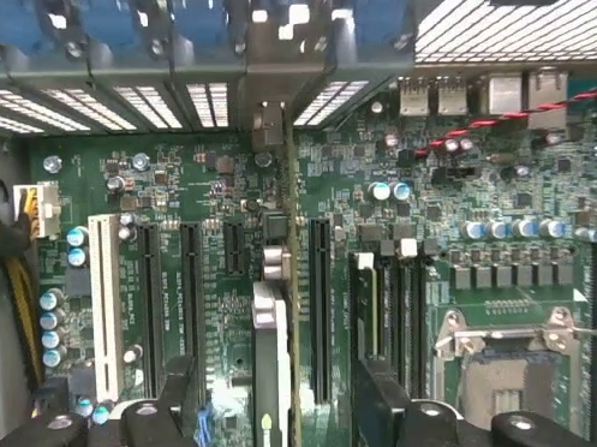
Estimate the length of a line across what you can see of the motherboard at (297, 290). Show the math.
True span ≈ 27.1 cm
Edge pixels: (41, 306), (590, 273)
Span in the image = √((590 - 41)² + (306 - 273)²) = 550 px
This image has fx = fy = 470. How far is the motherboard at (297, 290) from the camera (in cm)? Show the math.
Distance = focal length · true span / span in the image = 470 · 27.1 / 550 = 23.2 cm
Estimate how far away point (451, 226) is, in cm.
23.3
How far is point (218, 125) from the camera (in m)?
0.21
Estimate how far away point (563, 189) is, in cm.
23.5
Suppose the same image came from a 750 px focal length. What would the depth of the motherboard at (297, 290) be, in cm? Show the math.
Distance = focal length · true span / span in the image = 750 · 27.1 / 550 = 37.0 cm
